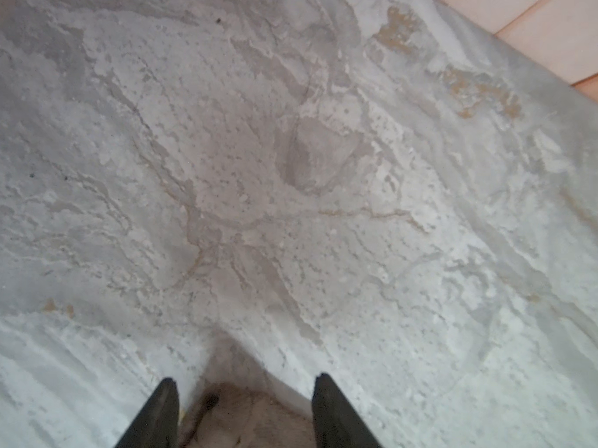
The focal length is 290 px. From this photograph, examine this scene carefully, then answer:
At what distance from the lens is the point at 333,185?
126 mm

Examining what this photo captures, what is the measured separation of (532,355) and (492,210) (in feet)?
0.198

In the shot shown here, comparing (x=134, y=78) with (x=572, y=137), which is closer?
(x=134, y=78)

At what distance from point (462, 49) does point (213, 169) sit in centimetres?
12.0

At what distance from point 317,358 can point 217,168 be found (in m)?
0.082

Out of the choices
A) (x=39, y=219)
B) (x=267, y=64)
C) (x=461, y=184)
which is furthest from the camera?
(x=461, y=184)

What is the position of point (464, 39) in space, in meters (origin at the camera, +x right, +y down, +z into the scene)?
(0.070, -0.076, 0.145)

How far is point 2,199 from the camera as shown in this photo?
3.59 inches

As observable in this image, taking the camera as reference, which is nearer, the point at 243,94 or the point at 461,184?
the point at 243,94

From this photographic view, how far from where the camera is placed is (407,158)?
0.135m

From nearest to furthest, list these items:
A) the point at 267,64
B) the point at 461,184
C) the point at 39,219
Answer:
the point at 39,219, the point at 267,64, the point at 461,184

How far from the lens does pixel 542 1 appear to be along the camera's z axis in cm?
14.8

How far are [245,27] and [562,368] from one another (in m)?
0.191

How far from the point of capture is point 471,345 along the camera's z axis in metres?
0.140

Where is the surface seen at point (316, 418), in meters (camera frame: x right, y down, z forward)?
(0.004, 0.054, 0.091)

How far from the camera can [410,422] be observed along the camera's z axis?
13.1 cm

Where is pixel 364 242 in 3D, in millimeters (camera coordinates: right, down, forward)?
(26, 7, 129)

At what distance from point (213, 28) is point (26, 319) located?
0.128 metres

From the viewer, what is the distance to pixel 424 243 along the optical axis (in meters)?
0.136

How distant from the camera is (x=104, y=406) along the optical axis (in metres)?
0.098

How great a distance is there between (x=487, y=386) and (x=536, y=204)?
7.6 cm

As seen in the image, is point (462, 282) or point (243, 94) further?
point (462, 282)

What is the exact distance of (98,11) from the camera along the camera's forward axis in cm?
10.3
